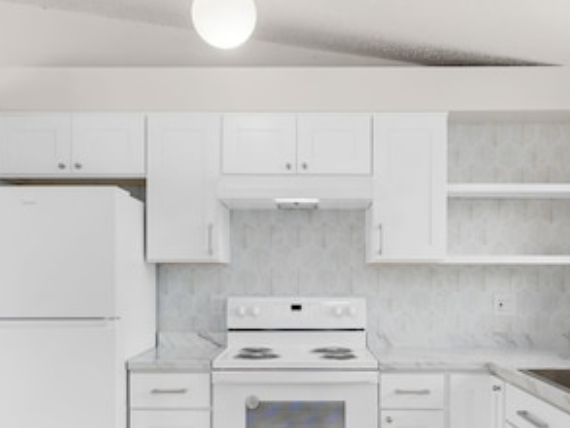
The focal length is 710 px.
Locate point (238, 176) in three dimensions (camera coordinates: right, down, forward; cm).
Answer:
(-23, -18, 352)

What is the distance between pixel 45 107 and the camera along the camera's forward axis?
11.7ft

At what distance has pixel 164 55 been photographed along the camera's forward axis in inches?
155

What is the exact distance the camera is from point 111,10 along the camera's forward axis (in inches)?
151

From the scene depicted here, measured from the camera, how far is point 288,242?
12.5ft

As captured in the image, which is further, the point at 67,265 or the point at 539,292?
the point at 539,292

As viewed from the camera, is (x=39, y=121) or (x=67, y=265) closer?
(x=67, y=265)

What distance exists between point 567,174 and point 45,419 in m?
2.87

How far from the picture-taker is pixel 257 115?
355cm

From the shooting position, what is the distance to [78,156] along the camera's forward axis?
11.7 feet

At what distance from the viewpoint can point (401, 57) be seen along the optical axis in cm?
382

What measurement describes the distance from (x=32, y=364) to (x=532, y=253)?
258 cm

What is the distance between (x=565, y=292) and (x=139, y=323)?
2.24 metres

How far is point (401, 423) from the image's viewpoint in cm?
310

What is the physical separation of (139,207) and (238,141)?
0.58 metres

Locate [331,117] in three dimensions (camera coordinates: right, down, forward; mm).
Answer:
(232, -469, 3544)

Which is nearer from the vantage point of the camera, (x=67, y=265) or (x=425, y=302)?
(x=67, y=265)

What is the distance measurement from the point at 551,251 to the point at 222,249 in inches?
69.6

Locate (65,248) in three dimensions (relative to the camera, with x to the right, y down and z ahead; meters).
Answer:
(-0.93, 0.15, 3.02)

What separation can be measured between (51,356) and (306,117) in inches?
64.3

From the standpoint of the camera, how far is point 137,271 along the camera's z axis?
3.38 m
